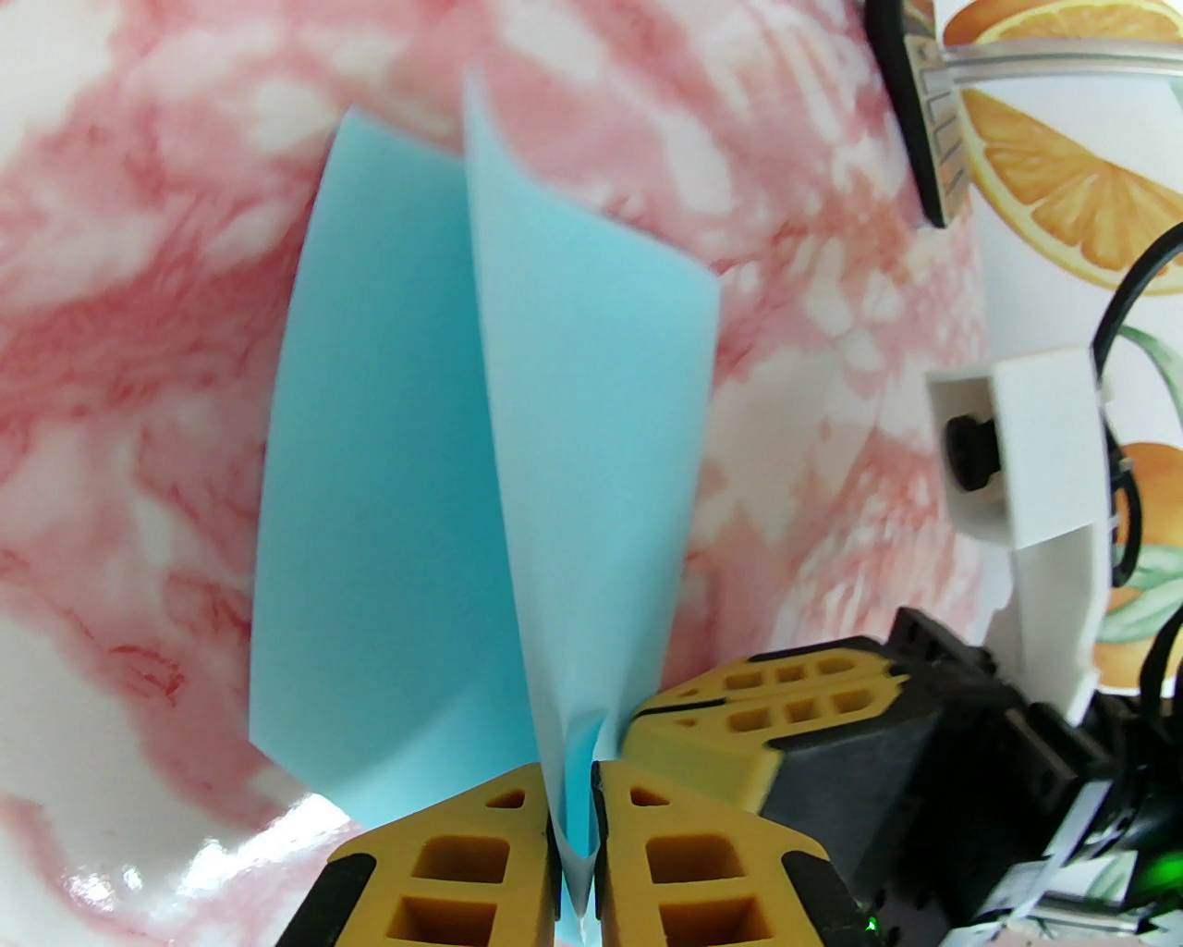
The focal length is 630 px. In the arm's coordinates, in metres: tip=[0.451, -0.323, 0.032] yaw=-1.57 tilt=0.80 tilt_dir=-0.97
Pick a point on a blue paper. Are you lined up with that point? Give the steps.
Blue paper: pixel (388, 682)
Going straight down, the gripper lands at: (459, 718)
Offset right in the picture ≈ -0.014 m
Offset up in the picture ≈ 0.011 m
Picture right, in the arm's axes = (cos(yaw), sin(yaw)) = (cos(-1.57), sin(-1.57)) = (0.001, -1.000)
Picture up, in the arm's axes = (-sin(yaw), cos(yaw)) = (1.000, 0.001)
Move = offset right × picture right + offset up × picture up = -0.014 × (0.001, -1.000) + 0.011 × (1.000, 0.001) = (0.011, 0.014) m
Goal = tip + move = (0.451, -0.323) + (0.011, 0.014) = (0.462, -0.309) m
Length of the move = √(0.011² + 0.014²) = 0.018 m
Lined up (within 0.02 m)? 0.018 < 0.02, so yes
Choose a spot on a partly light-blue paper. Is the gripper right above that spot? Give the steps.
Partly light-blue paper: pixel (400, 636)
Going straight down, the gripper lands at: (459, 718)
Offset right in the picture ≈ -0.011 m
Offset up in the picture ≈ 0.019 m
Picture right, in the arm's axes = (cos(yaw), sin(yaw)) = (cos(-1.57), sin(-1.57)) = (0.001, -1.000)
Picture up, in the arm's axes = (-sin(yaw), cos(yaw)) = (1.000, 0.001)
Move = offset right × picture right + offset up × picture up = -0.011 × (0.001, -1.000) + 0.019 × (1.000, 0.001) = (0.019, 0.011) m
Goal = tip + move = (0.451, -0.323) + (0.019, 0.011) = (0.470, -0.312) m
Length of the move = √(0.019² + 0.011²) = 0.022 m
Lined up (within 0.02 m)? 0.022 ≥ 0.02, so no
